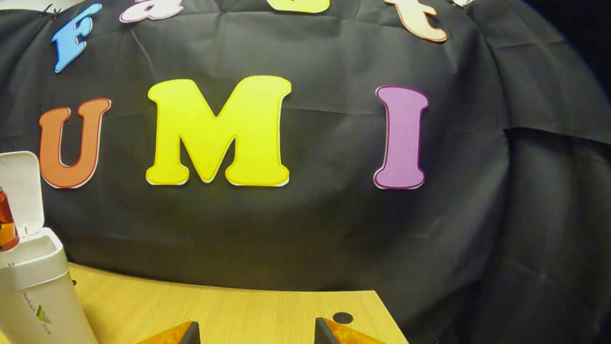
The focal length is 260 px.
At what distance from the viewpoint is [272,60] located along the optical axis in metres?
0.60

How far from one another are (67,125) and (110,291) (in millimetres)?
602

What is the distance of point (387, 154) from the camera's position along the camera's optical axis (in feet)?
2.04

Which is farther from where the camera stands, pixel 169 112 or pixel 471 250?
pixel 471 250

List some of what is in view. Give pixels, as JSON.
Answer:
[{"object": "bin", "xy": [32, 305]}]

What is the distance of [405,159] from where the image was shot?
2.060 ft

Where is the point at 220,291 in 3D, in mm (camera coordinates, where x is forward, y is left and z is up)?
(617, 237, -388)

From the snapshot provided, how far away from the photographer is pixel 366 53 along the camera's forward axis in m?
0.64

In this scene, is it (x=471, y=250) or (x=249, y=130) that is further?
(x=471, y=250)

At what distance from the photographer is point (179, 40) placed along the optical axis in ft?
1.85

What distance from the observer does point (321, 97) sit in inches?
23.77

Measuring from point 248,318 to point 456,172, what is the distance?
2.427 ft

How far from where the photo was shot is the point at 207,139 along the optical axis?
56.0cm

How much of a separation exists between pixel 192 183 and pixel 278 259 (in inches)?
12.55

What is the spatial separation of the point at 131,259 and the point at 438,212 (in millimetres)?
931

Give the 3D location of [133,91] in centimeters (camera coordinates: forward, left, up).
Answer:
(54.0, 44.3, 28.0)

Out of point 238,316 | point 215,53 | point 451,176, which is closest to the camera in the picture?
point 238,316

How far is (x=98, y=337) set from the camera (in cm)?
29.0
